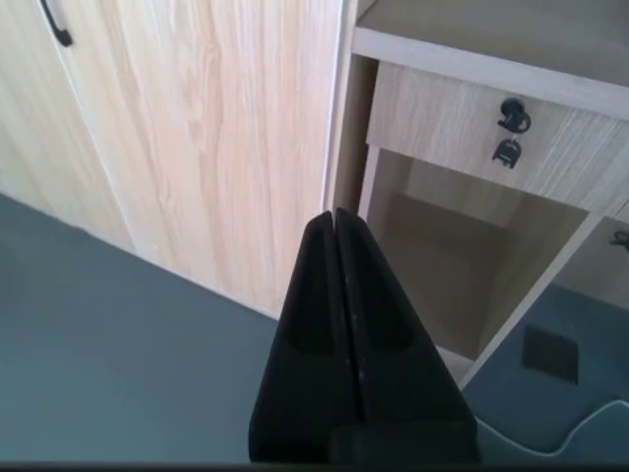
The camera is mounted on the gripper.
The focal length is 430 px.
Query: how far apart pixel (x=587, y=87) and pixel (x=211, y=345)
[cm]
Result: 89.4 cm
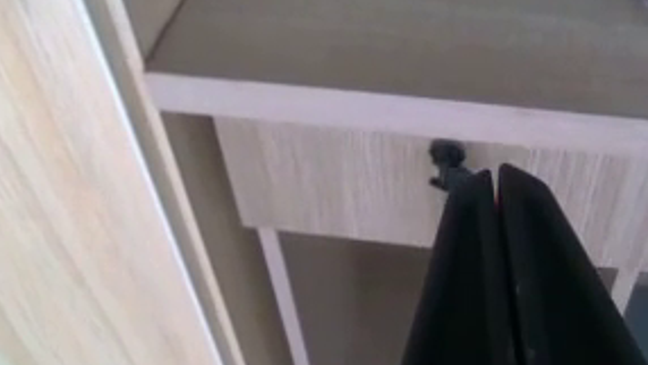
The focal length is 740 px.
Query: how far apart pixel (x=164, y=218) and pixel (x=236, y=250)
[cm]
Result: 9.5 cm
